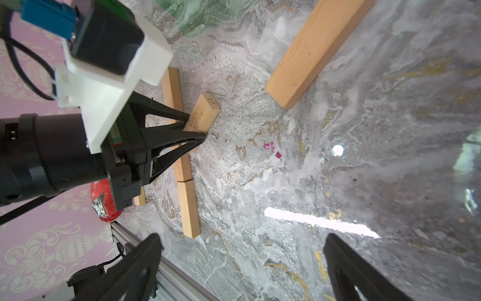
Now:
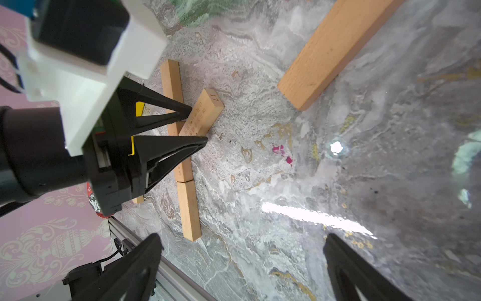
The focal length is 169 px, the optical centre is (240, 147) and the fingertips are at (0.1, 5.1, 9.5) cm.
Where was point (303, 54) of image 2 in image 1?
[285, 58]
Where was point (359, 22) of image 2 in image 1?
[331, 30]
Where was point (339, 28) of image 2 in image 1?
[314, 34]
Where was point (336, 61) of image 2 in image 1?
[314, 63]
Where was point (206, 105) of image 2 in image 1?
[204, 108]
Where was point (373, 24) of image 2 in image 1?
[342, 31]
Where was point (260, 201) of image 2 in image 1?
[254, 196]
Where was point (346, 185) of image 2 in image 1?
[329, 175]
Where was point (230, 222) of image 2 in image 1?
[227, 217]
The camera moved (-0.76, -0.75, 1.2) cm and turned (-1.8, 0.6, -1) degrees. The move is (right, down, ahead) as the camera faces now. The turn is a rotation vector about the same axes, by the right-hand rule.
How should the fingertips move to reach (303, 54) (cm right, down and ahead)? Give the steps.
In image 1: (285, 58)
Lens distortion: small
Corrected for the turn = (285, 58) rotated by (1.8, -0.6, 1) degrees = (285, 52)
Shift in x = 285 − 303 = -18 px
Pixels from centre = 285 − 240 = 45 px
Depth = (focal length × move right − pixels from centre × move ahead) / shift = (169 × (-0.76) − 45 × 1.2) / (-18) = (-128.44 − 54) / (-18) = -182.44 / (-18) = 10.1 cm
Right of the camera ≈ 3.7 cm
Down from the camera ≈ -5.2 cm
From the fingertips = (right, down, depth) − fingertips = (3.7, -5.2, 10.1) − (0.1, 5.1, 9.5) = (3.6, -10.3, 0.6) cm
Is that point where the fingertips would close? no
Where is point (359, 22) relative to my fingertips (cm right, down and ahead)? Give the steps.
In image 1: (331, 30)
Lens distortion: small
Corrected for the turn = (331, 30) rotated by (1.8, -0.6, 1) degrees = (333, 24)
Shift in x = 333 − 359 = -26 px
Pixels from centre = 333 − 240 = 93 px
Depth = (focal length × move right − pixels from centre × move ahead) / shift = (169 × (-0.76) − 93 × 1.2) / (-26) = (-128.44 − 111.6) / (-26) = -240.04 / (-26) = 9.2 cm
Right of the camera ≈ 6.5 cm
Down from the camera ≈ -6.4 cm
From the fingertips = (right, down, depth) − fingertips = (6.5, -6.4, 9.2) − (0.1, 5.1, 9.5) = (6.4, -11.5, -0.3) cm
Is that point where the fingertips would close? no
